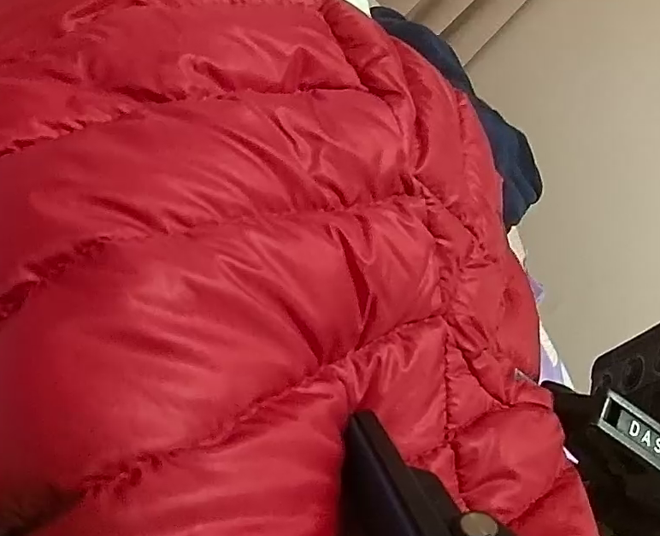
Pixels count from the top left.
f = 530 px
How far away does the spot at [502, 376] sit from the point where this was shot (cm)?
14.3 centimetres
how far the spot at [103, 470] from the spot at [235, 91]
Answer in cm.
8.3 centimetres
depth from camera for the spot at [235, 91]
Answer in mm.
111 millimetres
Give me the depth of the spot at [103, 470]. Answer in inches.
2.7 inches
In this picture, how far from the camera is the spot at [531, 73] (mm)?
1345 millimetres
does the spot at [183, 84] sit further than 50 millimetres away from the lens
yes
